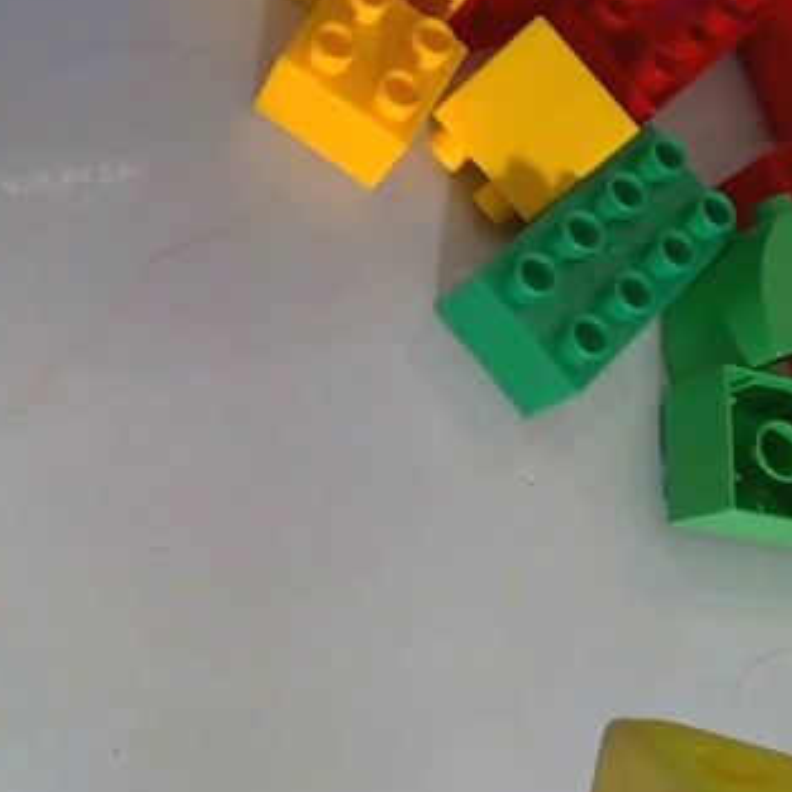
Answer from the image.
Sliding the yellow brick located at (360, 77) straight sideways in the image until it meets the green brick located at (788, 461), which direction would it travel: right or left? right
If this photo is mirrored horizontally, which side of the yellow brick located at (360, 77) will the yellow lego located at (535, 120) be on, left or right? left
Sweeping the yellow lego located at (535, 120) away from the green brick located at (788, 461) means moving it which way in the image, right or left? left
